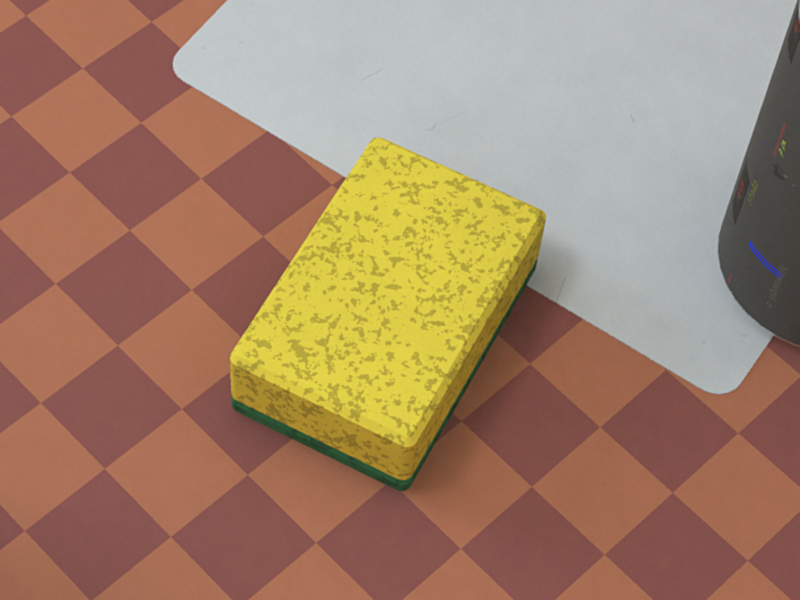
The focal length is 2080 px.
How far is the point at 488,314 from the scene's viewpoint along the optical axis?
0.587 meters

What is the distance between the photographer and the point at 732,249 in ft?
2.013

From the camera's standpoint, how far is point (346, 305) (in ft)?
1.915

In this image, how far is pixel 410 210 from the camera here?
1.974ft

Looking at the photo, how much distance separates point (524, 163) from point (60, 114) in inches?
5.75

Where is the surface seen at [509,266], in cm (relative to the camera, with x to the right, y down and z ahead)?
(3.1, -1.0, 59.4)

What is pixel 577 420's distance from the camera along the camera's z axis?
604mm

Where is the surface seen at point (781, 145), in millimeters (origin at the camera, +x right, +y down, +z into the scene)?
(103, -42, 561)

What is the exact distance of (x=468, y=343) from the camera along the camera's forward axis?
0.581 m

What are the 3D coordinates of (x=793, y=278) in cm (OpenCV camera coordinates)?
(11.2, -0.6, 59.1)

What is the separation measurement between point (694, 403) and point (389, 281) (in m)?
0.098

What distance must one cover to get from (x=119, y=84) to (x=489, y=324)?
0.497 feet

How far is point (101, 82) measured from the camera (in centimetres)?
65.8

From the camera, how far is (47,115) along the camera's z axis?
650mm

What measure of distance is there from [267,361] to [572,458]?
94 mm

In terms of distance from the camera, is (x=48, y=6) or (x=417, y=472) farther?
(x=48, y=6)

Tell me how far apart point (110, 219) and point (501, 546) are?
0.516ft

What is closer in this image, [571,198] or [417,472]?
[417,472]

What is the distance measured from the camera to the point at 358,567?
1.888 feet

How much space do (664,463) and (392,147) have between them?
0.122 meters

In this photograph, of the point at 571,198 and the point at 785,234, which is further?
the point at 571,198
